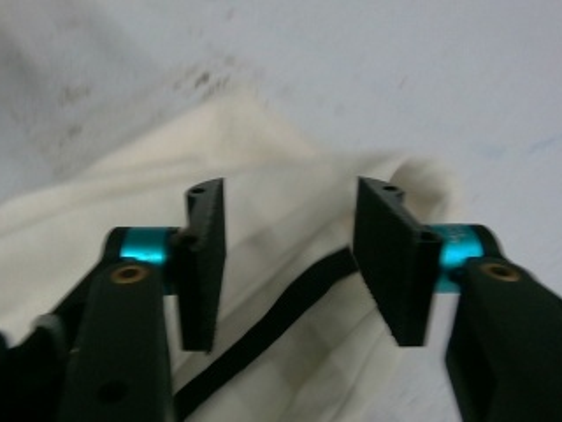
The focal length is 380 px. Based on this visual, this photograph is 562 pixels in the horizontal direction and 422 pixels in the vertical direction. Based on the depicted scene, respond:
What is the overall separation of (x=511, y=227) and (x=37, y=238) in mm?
211

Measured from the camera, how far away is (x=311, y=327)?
147mm

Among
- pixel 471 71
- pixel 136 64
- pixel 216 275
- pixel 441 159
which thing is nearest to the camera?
pixel 216 275

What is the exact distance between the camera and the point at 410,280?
83mm

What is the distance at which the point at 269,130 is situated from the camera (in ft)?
0.652

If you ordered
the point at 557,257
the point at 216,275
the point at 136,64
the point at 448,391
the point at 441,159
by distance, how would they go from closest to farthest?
the point at 216,275
the point at 448,391
the point at 557,257
the point at 441,159
the point at 136,64

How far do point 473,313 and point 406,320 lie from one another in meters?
0.021

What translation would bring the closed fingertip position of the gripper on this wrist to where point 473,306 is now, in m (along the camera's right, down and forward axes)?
(0.032, 0.010, -0.046)

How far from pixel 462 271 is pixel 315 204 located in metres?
0.103

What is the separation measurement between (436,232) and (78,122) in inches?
8.25

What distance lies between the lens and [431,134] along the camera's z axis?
19.4cm

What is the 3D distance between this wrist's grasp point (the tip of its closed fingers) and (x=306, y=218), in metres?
0.060

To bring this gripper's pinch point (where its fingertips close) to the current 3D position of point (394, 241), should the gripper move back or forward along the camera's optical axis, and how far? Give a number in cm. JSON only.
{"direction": "back", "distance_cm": 2.3}

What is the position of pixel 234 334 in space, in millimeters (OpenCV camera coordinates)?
(-19, 49, 151)

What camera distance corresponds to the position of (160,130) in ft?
0.662

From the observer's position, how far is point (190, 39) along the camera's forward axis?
24.3cm

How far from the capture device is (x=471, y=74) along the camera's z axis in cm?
21.1

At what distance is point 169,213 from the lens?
0.589 ft

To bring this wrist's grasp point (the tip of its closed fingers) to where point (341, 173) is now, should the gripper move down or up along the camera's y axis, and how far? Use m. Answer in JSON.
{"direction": "up", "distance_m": 0.024}

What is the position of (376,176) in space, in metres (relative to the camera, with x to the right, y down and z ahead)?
(0.044, -0.016, 0.182)

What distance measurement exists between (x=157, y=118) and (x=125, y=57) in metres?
0.062

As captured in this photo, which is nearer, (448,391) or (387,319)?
(387,319)

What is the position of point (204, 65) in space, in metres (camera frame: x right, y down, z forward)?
(-0.047, -0.089, 0.230)

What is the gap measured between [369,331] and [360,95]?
12.6 cm

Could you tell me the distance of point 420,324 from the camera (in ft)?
0.281

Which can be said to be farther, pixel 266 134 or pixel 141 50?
pixel 141 50

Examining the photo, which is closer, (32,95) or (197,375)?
(197,375)
